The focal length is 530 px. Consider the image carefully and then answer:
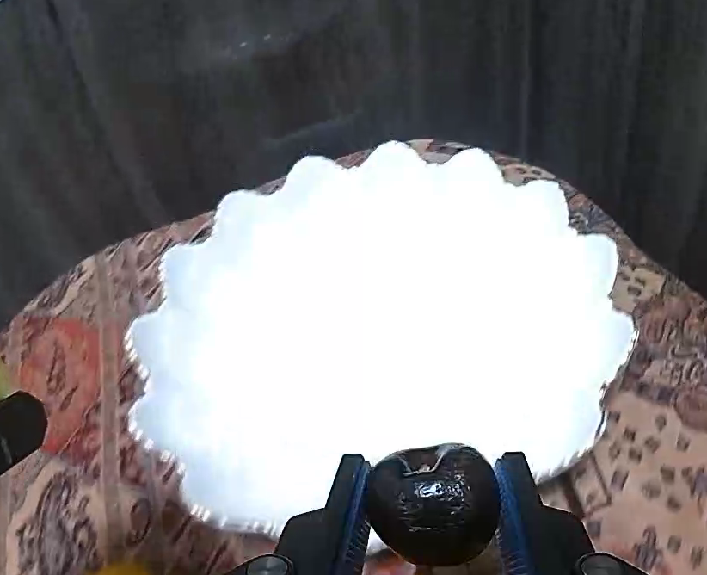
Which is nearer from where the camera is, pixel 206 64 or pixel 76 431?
pixel 76 431

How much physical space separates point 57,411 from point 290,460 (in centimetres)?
20.4

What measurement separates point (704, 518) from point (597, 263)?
0.16 metres

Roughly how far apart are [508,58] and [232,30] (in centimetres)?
29.6

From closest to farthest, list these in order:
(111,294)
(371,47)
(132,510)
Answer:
(132,510)
(111,294)
(371,47)

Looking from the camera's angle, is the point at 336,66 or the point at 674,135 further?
the point at 336,66

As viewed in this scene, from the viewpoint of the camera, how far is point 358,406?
0.31 metres

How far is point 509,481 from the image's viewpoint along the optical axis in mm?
100

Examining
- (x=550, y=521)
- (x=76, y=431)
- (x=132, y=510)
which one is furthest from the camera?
(x=76, y=431)

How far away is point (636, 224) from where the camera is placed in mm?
447

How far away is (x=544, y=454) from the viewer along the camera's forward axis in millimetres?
227

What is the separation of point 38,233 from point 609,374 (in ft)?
1.76

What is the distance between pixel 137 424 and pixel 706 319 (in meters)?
0.36

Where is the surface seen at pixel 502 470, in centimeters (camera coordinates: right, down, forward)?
(3.2, 3.9, 10.7)

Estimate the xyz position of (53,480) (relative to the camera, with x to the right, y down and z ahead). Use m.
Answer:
(-0.217, 0.128, 0.314)

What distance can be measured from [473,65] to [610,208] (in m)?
0.21

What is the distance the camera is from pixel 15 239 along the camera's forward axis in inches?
19.04

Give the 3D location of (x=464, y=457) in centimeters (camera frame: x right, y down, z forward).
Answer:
(2.3, 3.6, 10.7)

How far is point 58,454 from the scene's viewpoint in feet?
1.08

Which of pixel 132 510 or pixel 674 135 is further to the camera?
pixel 674 135

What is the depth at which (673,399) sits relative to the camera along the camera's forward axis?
0.27 metres

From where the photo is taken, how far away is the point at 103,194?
494 mm

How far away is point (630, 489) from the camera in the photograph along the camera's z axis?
0.782ft
